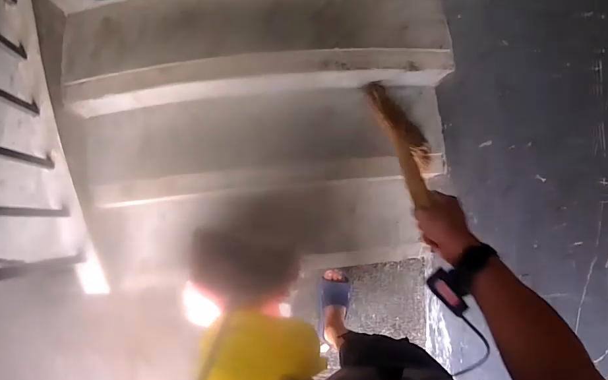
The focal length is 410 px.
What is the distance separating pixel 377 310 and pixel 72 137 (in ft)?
3.632

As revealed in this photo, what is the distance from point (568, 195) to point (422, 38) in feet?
1.849

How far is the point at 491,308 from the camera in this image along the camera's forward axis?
42.8 centimetres

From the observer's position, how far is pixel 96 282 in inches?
45.49

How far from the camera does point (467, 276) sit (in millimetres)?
475

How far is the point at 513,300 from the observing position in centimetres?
39.9

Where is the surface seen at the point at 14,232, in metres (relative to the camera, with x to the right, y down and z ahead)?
(-1.114, 0.144, 1.268)

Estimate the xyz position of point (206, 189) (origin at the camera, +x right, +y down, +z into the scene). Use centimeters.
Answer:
(-27.6, -0.2, 113.1)

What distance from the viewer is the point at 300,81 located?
1.023m

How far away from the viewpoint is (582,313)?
1.874 feet

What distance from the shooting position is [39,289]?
1151mm

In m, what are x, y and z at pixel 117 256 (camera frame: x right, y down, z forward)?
(-0.586, 0.204, 1.166)

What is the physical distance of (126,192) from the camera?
111.8 centimetres

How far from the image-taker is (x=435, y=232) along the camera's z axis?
0.546m
